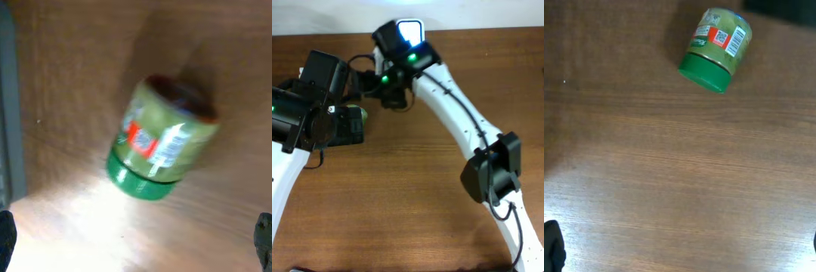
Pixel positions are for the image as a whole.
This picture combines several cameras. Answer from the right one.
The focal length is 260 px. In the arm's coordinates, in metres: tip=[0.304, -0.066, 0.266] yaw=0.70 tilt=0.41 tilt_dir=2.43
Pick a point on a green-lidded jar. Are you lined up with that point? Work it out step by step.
Green-lidded jar: pixel (715, 48)
Spot straight below the gripper: (703, 156)
Gap right in the picture ~ 0.014 m
Gap up in the picture ~ 0.132 m
Picture right, in the arm's axes = (cos(yaw), sin(yaw)) = (cos(0.70), sin(0.70)) = (0.765, 0.644)
Picture up, in the arm's axes = (-sin(yaw), cos(yaw)) = (-0.644, 0.765)
Move = gap right * picture right + gap up * picture up = 0.014 * (0.765, 0.644) + 0.132 * (-0.644, 0.765) = (-0.074, 0.110) m
New position = tip + move = (0.304, -0.066) + (-0.074, 0.110) = (0.230, 0.044) m
Distance to move = sqrt((-0.074)**2 + 0.110**2) = 0.133 m
Lined up (within 0.02 m)? 0.133 >= 0.02, so no
